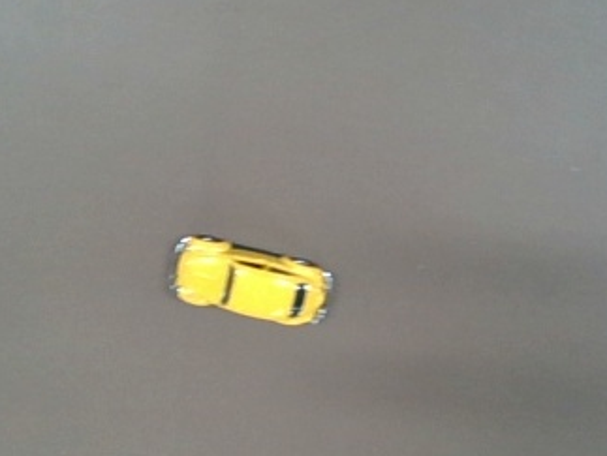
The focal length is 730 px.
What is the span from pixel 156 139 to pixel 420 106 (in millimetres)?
183

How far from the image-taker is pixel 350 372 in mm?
544

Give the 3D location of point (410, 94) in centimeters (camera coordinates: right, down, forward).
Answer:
(7.3, -9.1, 50.8)

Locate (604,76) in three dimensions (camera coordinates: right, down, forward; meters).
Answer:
(0.206, -0.104, 0.511)

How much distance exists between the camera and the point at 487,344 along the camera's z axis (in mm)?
544

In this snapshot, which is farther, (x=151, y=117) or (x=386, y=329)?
(x=386, y=329)

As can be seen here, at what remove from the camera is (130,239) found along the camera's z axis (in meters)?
0.518

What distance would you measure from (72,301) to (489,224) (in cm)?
30.7

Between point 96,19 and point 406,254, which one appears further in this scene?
point 406,254

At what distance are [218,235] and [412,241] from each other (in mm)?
139

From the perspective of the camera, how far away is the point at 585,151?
52.0 cm

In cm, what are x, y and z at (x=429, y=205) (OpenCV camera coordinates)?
(8.9, -1.5, 52.3)

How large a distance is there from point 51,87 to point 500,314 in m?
0.358

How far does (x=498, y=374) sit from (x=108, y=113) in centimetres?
34.3

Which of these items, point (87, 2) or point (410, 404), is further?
point (410, 404)

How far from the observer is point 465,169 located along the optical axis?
51.9 centimetres

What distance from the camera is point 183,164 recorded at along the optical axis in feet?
1.673

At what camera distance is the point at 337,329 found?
53.7 centimetres

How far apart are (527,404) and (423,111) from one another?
0.237m

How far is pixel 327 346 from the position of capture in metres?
0.539

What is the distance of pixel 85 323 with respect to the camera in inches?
20.79
